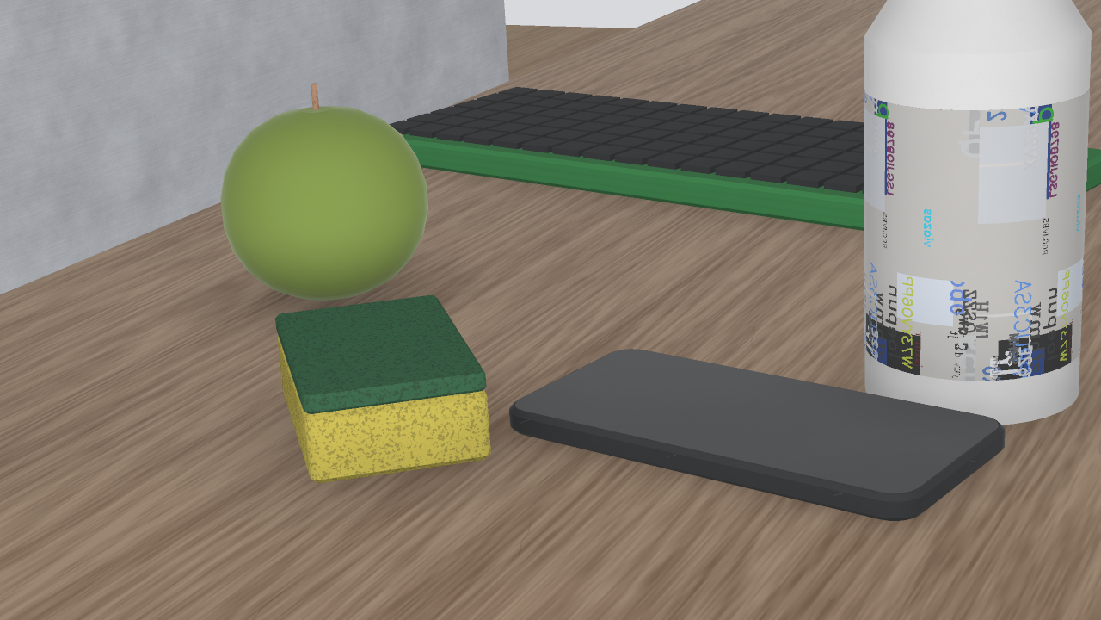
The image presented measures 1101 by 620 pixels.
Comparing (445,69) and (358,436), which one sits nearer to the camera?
(358,436)

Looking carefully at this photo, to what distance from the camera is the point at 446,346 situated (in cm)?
59.2

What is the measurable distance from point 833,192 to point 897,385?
0.228 meters

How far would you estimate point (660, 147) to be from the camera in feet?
2.926

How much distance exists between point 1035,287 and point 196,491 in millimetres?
264

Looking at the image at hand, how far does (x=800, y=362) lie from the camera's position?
2.118ft

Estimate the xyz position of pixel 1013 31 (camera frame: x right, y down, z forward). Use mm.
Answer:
(136, -82, 547)

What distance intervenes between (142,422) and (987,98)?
11.59 inches

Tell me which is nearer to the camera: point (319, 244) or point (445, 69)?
point (319, 244)

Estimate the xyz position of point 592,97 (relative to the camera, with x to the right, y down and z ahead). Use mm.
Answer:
(23, -116, 1014)

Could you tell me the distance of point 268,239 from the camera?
708 millimetres

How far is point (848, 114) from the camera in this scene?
101.8 cm

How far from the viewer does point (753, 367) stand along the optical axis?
643 mm

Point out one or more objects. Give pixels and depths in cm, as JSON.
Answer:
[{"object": "phone", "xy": [763, 431], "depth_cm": 56.5}]

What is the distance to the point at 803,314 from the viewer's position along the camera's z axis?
0.694 meters

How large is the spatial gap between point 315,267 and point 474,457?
6.47 inches

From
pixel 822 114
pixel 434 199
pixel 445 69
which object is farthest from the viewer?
pixel 445 69

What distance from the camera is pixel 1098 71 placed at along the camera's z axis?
42.99 inches
